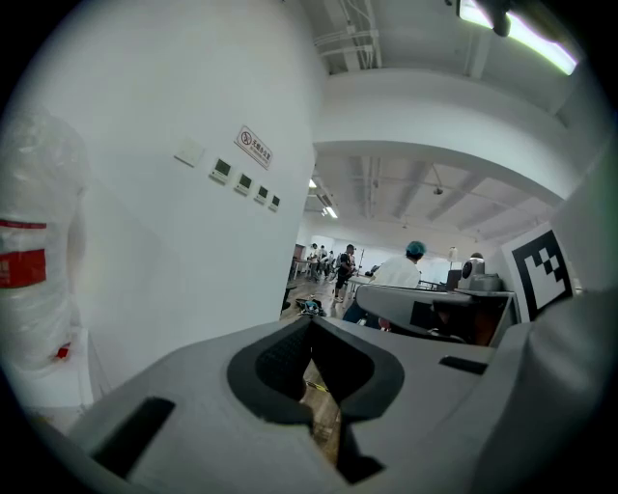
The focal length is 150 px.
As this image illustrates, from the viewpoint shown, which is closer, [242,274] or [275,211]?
[242,274]

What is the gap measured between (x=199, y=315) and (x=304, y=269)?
4265mm

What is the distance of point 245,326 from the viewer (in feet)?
2.693

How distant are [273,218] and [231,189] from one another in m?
0.352

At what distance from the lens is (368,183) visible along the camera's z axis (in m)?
3.477

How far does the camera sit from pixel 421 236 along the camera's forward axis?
4310 mm

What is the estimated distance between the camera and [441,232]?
4.101 metres

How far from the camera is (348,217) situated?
195.25 inches

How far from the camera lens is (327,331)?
0.084 metres

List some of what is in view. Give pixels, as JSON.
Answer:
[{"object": "wrapped dispenser bottle", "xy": [34, 281]}]

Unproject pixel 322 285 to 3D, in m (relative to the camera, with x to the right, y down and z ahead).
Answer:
(0.375, 1.176, 4.397)

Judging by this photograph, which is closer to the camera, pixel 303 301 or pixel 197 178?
pixel 197 178

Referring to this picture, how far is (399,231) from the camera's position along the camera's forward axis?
4520 millimetres

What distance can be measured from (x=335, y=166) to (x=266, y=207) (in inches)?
118.47

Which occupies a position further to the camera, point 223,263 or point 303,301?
point 303,301

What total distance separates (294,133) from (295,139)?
45mm

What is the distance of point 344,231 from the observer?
16.401 ft

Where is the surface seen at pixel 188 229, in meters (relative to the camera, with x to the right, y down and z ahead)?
(-0.448, -0.067, 0.448)
